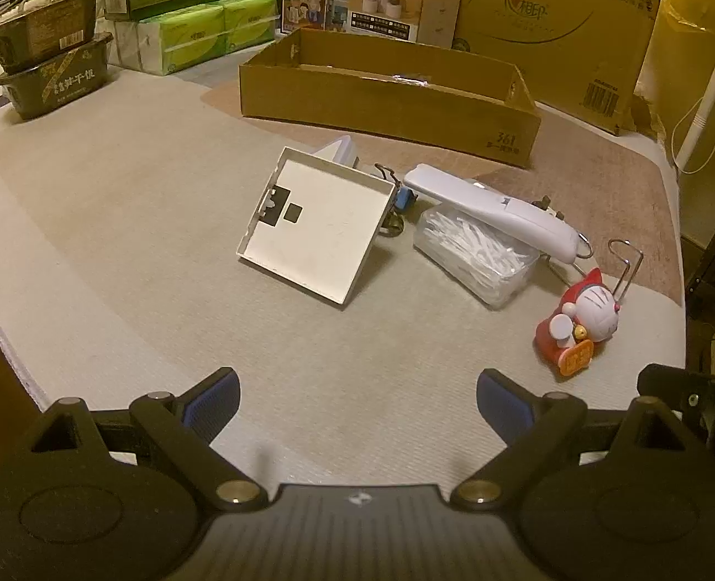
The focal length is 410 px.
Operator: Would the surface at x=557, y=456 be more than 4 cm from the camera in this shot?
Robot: Yes.
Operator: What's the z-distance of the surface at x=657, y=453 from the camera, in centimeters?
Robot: Around 5.9 cm.
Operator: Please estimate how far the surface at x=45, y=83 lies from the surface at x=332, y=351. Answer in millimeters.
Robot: ~597 mm
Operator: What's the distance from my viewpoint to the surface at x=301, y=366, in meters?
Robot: Around 0.241 m.
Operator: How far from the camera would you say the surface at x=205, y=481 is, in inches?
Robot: The depth is 2.5 in.
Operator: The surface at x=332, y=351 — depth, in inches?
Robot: About 9.8 in.
